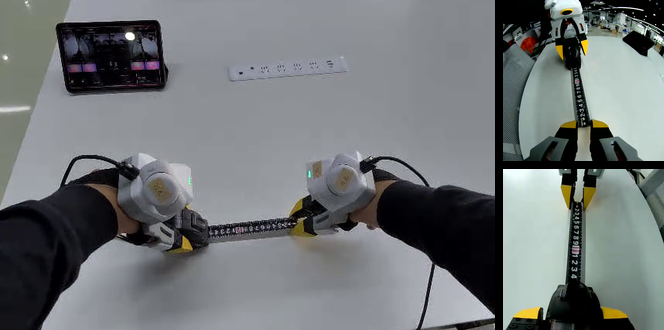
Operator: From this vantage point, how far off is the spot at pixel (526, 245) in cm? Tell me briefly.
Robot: 19.1 cm, roughly.
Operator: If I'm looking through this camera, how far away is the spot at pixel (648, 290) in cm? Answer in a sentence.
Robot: The depth is 17.5 cm.
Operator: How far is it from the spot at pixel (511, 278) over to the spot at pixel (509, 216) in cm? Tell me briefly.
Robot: Roughly 14.0 cm.
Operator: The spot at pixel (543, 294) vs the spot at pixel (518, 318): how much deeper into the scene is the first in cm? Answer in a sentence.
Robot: Depth difference is 8.8 cm.
